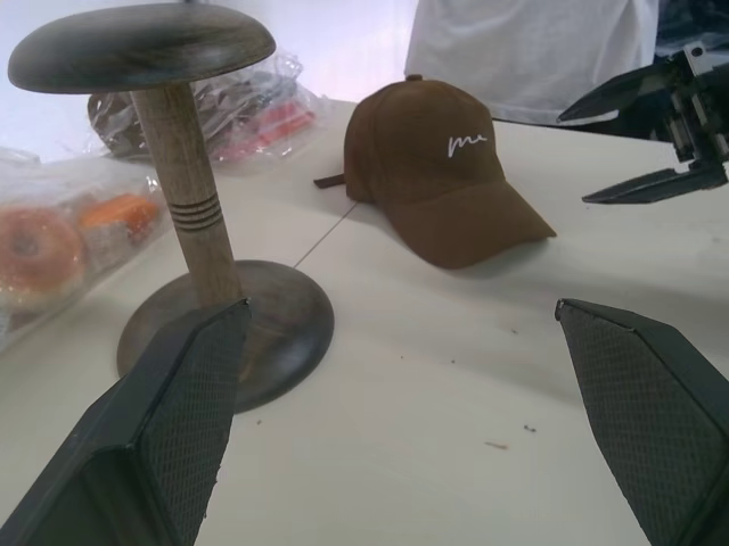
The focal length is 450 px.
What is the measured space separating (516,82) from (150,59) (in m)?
0.718

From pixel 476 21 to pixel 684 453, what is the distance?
0.831 m

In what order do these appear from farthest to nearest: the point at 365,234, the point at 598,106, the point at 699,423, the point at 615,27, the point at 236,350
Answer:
the point at 615,27
the point at 365,234
the point at 598,106
the point at 236,350
the point at 699,423

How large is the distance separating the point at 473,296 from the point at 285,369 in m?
0.161

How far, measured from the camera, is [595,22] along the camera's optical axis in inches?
27.42

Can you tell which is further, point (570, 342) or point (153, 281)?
point (153, 281)

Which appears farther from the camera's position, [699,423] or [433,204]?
[433,204]

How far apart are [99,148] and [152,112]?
0.463 m

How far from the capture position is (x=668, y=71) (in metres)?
0.268

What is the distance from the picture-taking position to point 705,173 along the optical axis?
26.0cm

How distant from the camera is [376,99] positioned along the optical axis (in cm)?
45.6

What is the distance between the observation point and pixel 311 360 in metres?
0.307

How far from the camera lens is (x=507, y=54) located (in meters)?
0.745

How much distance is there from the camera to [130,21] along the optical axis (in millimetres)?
185

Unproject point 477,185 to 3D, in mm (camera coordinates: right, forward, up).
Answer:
(104, 421, 84)

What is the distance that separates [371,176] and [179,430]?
41.2cm

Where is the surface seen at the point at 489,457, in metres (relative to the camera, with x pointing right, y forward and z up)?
(0.068, 0.247, -0.102)

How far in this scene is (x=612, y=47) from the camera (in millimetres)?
709

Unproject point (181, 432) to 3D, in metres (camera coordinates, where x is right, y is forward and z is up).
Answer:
(-0.028, 0.066, -0.024)

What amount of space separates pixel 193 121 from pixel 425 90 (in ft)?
0.877

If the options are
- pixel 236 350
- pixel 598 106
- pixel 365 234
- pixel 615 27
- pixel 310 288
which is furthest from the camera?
pixel 615 27

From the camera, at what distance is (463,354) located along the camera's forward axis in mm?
311

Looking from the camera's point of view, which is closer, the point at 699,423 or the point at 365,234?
the point at 699,423
